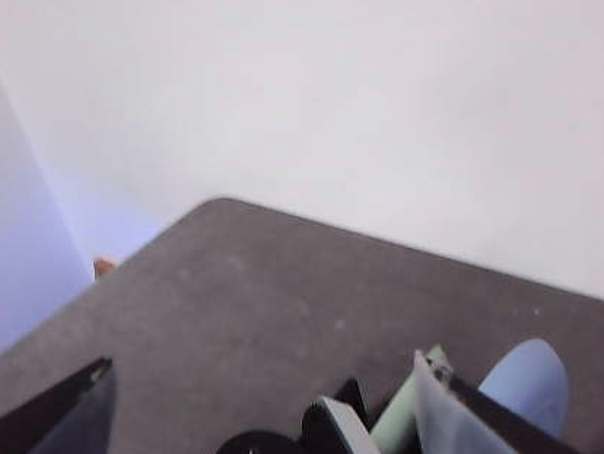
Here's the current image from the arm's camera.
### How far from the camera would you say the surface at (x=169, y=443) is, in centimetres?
The surface at (x=169, y=443) sits about 80 centimetres away.

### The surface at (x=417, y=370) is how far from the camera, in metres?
Depth: 0.13 metres.

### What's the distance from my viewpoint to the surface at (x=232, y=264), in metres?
Around 1.08 metres.

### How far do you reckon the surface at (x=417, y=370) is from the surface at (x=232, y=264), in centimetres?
Around 96 centimetres.

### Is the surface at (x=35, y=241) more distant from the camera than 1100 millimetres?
Yep

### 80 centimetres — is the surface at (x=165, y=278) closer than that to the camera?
Nope

